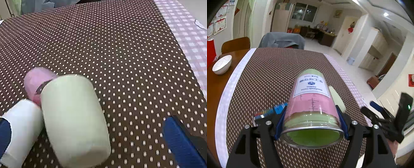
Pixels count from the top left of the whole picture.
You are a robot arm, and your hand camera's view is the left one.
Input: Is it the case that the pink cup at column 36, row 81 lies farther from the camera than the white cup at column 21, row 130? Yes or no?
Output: Yes
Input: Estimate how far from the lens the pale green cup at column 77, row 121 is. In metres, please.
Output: 0.204
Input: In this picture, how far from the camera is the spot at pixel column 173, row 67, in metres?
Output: 0.336
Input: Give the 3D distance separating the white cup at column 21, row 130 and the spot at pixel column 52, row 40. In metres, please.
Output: 0.315
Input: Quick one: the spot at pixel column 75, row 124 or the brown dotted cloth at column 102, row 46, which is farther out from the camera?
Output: brown dotted cloth at column 102, row 46
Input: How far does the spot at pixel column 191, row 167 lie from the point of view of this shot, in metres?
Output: 0.079
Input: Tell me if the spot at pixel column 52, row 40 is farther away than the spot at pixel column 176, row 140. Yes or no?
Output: Yes
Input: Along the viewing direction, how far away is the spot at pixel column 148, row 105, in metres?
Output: 0.284
